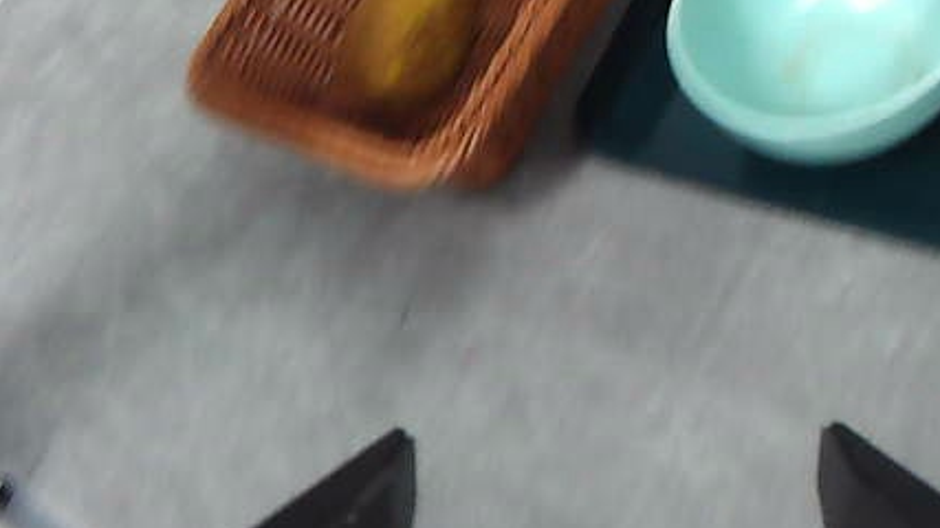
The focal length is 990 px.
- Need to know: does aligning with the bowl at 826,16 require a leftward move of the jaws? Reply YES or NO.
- NO
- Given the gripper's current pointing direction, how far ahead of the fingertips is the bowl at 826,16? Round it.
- Approx. 31 cm.
